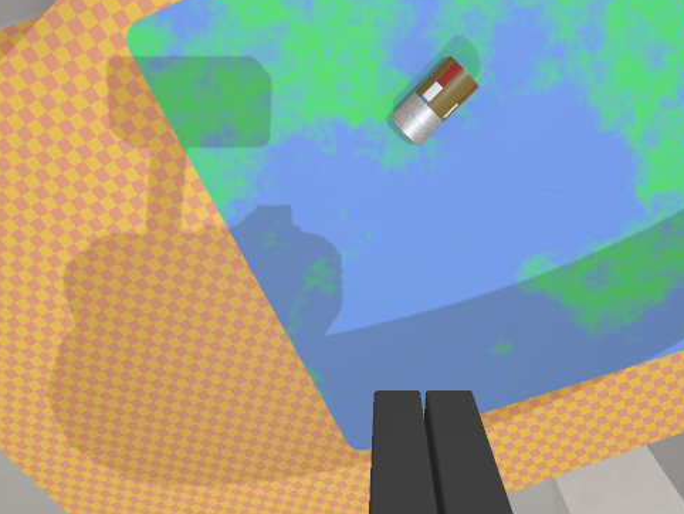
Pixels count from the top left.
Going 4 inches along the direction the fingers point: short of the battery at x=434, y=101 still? yep
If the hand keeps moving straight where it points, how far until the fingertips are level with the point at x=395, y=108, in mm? around 276 millimetres
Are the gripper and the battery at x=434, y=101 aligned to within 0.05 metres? yep
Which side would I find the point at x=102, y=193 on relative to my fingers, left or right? left
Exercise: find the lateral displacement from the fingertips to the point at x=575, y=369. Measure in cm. right 16.3 centimetres
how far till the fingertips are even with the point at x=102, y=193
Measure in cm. around 27.2 centimetres
